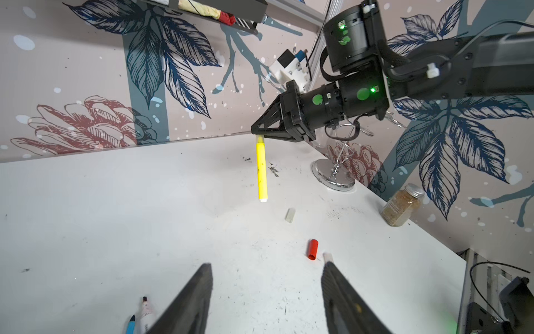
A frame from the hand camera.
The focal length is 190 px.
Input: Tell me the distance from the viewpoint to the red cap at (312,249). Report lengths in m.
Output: The red cap at (312,249) sits about 0.384 metres away.
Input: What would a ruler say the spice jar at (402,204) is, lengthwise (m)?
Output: My estimate is 0.121 metres.
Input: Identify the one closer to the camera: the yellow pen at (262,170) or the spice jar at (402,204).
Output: It looks like the yellow pen is nearer.
